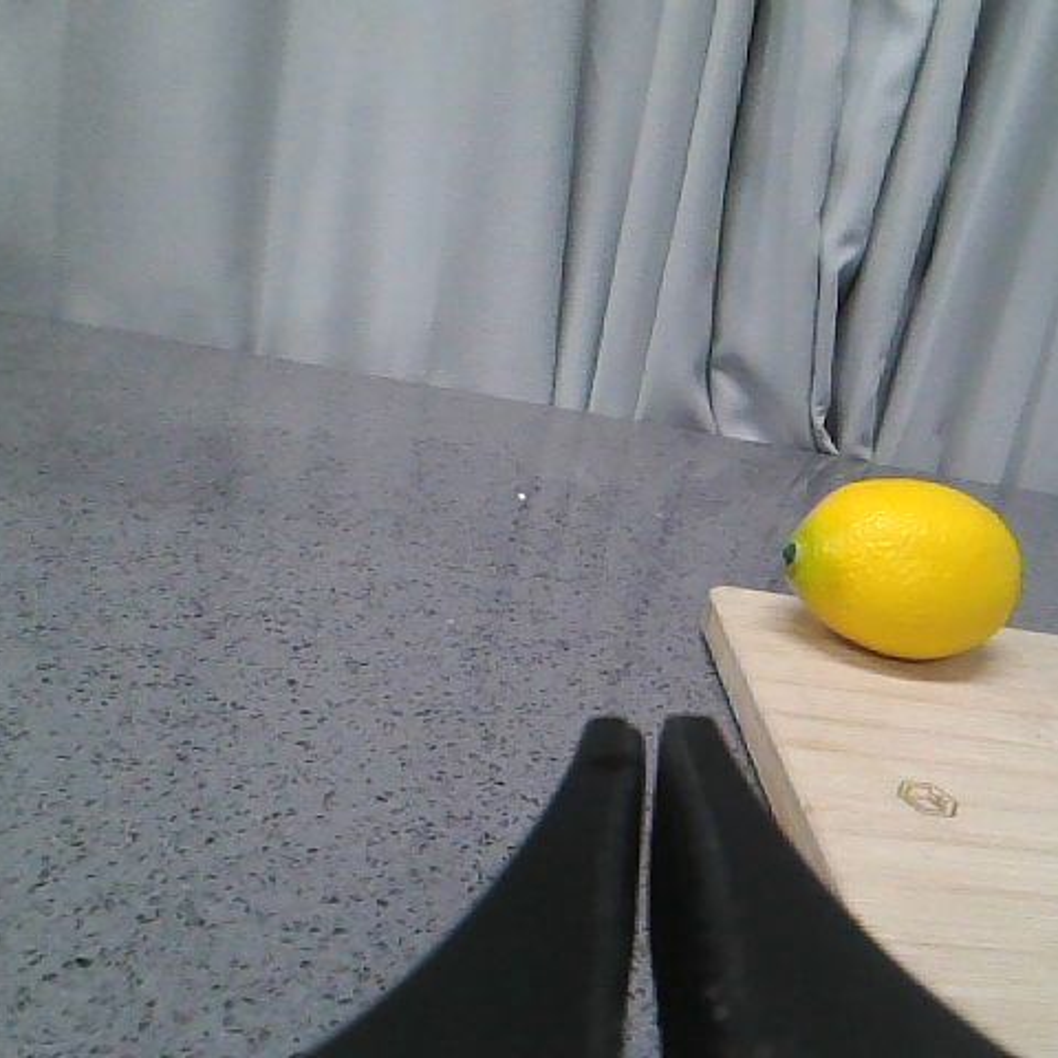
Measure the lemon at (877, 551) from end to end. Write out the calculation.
Physical size: about 7.8 cm
Edges: (807, 516), (1006, 616)
Size in pixels = sqrt((1006 - 807)^2 + (616 - 516)^2) = 223 px
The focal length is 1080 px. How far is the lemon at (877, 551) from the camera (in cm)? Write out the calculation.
Distance from the camera = focal length * physical size / size in pixels = 1080 * 7.8 / 223 = 37.8 cm
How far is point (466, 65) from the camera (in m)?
0.667
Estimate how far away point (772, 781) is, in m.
0.318
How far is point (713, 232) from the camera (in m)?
0.712
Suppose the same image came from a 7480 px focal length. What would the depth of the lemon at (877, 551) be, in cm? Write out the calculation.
Distance from the camera = focal length * physical size / size in pixels = 7480 * 7.8 / 223 = 261.6 cm
